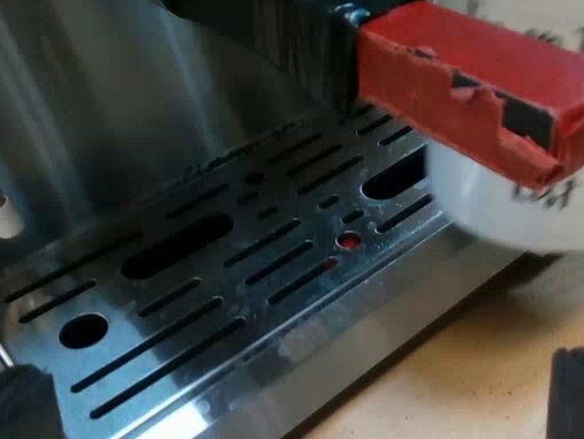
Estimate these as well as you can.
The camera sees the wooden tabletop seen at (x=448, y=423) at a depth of 0.29 metres.
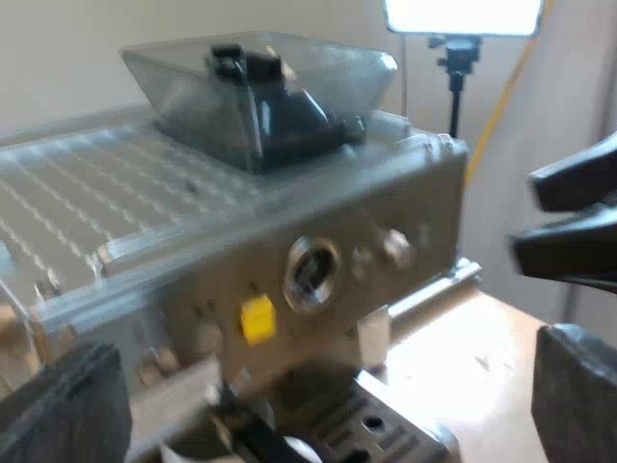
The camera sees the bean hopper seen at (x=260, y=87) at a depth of 0.35 metres.
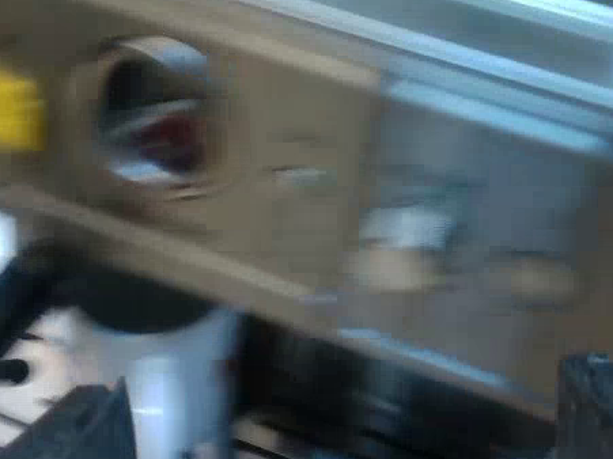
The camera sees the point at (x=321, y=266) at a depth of 0.23 metres.
